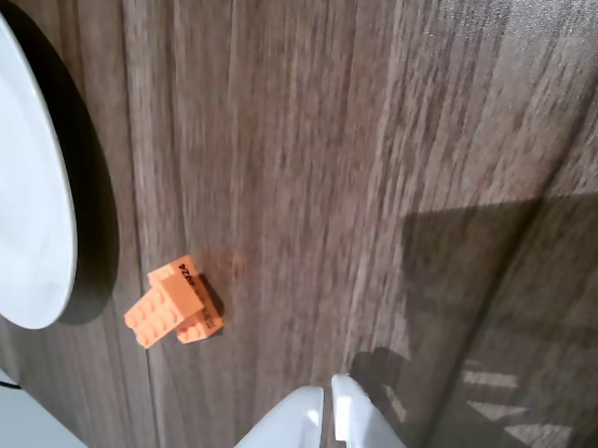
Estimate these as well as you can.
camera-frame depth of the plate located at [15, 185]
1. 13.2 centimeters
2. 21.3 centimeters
2
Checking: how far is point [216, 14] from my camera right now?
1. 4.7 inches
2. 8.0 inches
1
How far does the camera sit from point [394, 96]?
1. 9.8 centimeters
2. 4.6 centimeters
1
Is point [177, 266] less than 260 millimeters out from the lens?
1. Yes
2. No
1
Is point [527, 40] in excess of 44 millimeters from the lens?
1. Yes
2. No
1
